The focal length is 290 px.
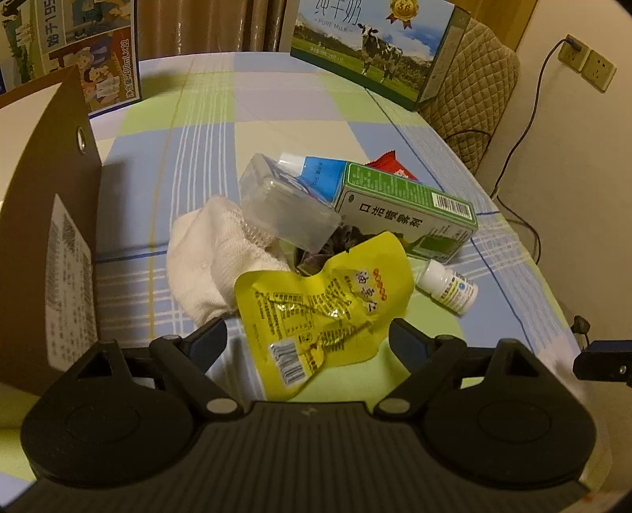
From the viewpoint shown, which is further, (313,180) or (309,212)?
(313,180)

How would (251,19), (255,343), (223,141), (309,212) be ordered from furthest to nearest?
1. (251,19)
2. (223,141)
3. (309,212)
4. (255,343)

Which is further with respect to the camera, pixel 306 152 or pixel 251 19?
pixel 251 19

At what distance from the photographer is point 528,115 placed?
1.951 ft

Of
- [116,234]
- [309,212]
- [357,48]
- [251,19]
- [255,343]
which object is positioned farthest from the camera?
[251,19]

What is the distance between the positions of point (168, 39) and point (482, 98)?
1.32 meters

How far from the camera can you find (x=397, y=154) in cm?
34.0

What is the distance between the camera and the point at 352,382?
177mm

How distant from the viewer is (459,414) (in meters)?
0.05

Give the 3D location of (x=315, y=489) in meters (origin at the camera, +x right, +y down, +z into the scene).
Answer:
(0.001, 0.040, 0.038)

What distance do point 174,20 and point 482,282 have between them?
1.49m

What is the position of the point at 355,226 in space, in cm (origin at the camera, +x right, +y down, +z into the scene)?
(3.6, -1.9, 22.8)

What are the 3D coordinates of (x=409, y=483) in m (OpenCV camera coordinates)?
(0.017, 0.041, 0.037)

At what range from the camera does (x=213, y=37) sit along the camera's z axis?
3.590 ft

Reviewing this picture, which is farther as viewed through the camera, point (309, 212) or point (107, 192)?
point (107, 192)

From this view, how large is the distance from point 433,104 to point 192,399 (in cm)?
75.1

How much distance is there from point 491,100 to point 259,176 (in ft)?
2.62

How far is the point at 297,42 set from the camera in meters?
0.47

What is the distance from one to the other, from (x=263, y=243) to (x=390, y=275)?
76 mm

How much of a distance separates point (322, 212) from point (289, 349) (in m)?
0.08

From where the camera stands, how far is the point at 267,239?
0.567ft

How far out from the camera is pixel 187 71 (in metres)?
0.40

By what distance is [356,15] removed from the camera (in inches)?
14.43
